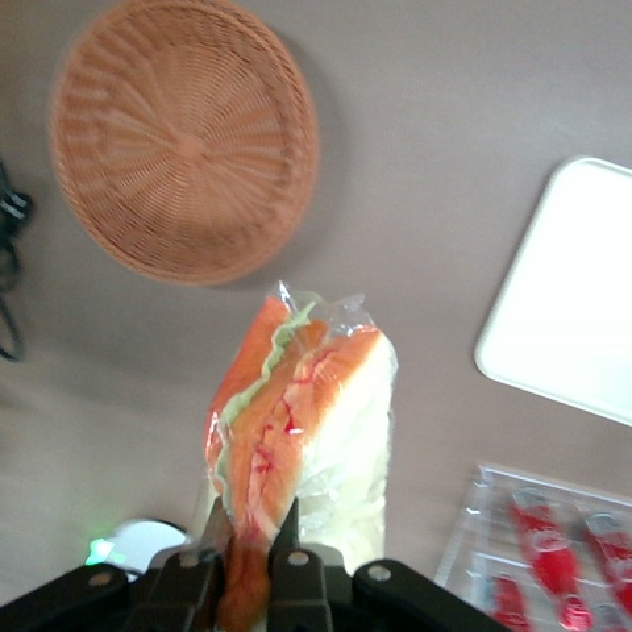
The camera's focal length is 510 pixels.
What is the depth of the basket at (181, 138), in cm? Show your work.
True size ≈ 29.5 cm
Opposite edges: (50, 142), (317, 142)
Size in pixels = 317 − 50 = 267 px
Distance = focal length × true size / size in pixels = 510 × 29.5 / 267 = 56.3 cm
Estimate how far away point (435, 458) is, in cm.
65.6
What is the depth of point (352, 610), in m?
0.105
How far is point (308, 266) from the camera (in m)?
0.605
